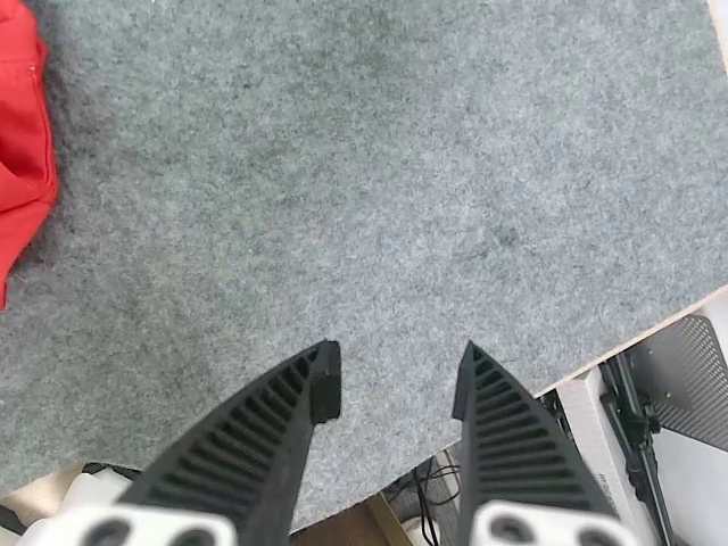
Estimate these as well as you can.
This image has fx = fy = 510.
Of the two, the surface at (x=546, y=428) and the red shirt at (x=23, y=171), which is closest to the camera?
surface at (x=546, y=428)

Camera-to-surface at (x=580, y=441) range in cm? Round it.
104

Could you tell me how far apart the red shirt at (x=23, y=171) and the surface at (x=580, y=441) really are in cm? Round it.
107

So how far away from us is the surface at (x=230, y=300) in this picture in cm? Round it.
27

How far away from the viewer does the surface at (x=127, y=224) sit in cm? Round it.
25

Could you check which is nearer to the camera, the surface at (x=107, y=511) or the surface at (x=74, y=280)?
surface at (x=107, y=511)

